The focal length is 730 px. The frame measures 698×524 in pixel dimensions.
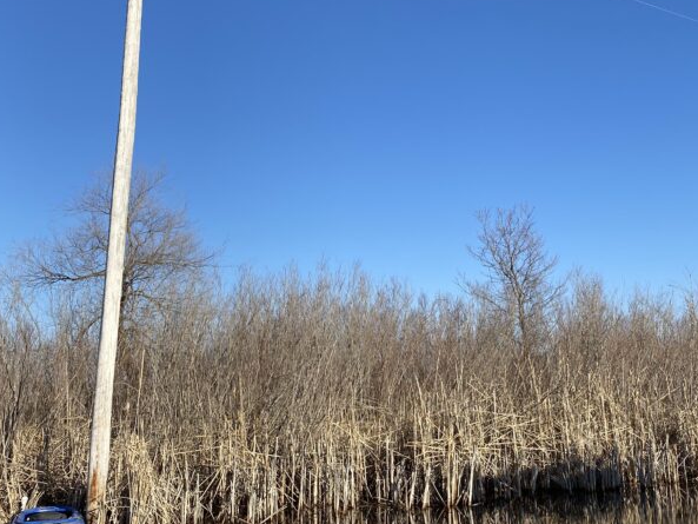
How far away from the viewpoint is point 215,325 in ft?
40.2

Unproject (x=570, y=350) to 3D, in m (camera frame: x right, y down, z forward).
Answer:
(4.42, 1.76, 14.34)

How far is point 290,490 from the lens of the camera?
38.0 feet

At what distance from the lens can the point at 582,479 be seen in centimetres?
1254

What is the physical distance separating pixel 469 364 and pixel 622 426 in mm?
2874

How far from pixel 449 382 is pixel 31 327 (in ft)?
22.2

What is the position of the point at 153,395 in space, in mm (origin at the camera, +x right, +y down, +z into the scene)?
(-2754, 1872, 10973)

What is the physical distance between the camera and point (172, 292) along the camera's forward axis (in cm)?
1387

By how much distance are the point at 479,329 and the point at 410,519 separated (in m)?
5.30

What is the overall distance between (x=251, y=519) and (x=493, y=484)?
4.12 metres

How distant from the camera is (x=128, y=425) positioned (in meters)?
10.9

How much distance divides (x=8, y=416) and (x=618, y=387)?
388 inches

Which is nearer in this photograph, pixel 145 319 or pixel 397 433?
pixel 397 433

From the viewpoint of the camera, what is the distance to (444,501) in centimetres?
1211

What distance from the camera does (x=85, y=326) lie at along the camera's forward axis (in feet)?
44.0

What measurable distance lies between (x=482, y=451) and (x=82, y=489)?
602 centimetres

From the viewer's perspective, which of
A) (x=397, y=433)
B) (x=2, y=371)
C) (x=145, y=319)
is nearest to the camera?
(x=2, y=371)

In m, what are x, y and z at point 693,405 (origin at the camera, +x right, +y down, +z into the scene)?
(6.15, 2.56, 12.72)

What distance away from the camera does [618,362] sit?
1375cm

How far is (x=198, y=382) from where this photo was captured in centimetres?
1145

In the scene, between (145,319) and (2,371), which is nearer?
(2,371)

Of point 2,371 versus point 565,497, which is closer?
point 2,371

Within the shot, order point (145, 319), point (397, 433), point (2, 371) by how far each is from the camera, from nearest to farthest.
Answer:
point (2, 371) → point (397, 433) → point (145, 319)
